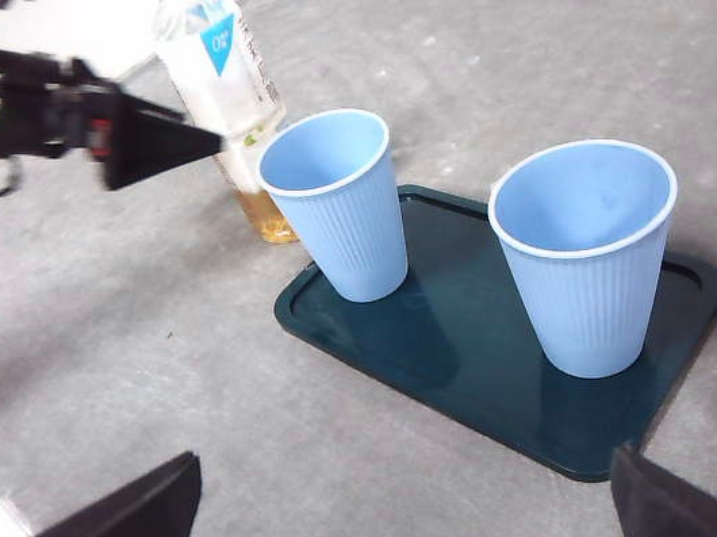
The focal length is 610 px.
**Give the horizontal offset in the image from the fingertips to the dark tray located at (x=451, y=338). Reply in plain English.**
The side offset from the fingertips to the dark tray works out to 2.8 cm to the right.

**Give the horizontal offset in the image from the fingertips to the bottle located at (x=207, y=50). Reply in plain English.**
The side offset from the fingertips to the bottle located at (x=207, y=50) works out to 12.5 cm to the left.

**Would the gripper still be short of the dark tray after advancing 10 cm in the direction it points?**
yes

**Along the approach direction, how far is the bottle located at (x=207, y=50) past the fingertips? Reply in plain English.**
Counting only the direction the gripper points, the bottle located at (x=207, y=50) is ahead of the jaw tips by 31.9 cm.

